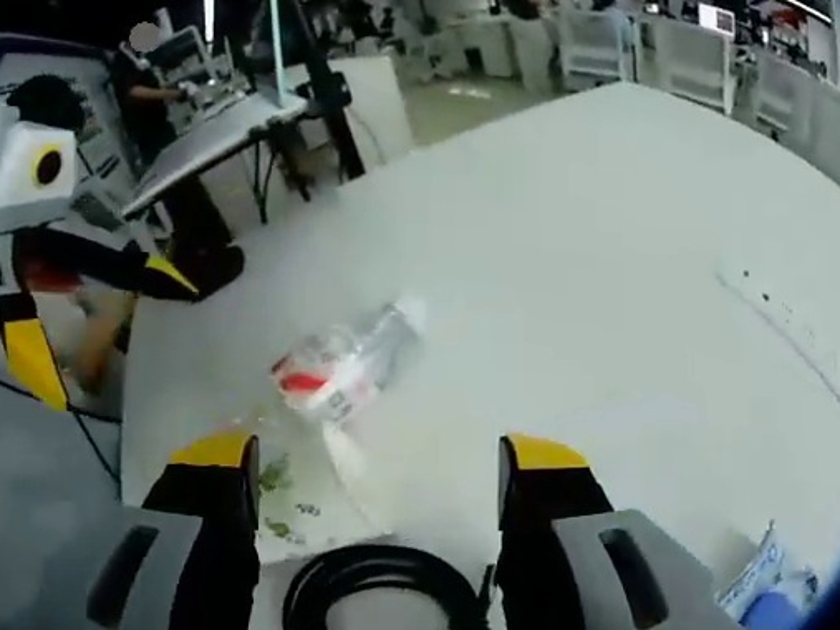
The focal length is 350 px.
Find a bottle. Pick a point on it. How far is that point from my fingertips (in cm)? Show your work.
Where the fingertips would meet: pixel (400, 423), depth ≈ 12.8 cm
Bottle: pixel (335, 373), depth ≈ 20.6 cm
Ahead = object depth - fingertip depth = 20.6 - 12.8 = 7.8 cm
Right of the fingertips ≈ -3.3 cm
Down from the fingertips ≈ 0.1 cm
Straight-line distance = √(ahead² + right² + down²) = √(7.8² + (-3.3)² + 0.1²) = 8.5 cm
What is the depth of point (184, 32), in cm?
296.5
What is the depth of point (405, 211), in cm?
41.0
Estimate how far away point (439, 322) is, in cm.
27.7
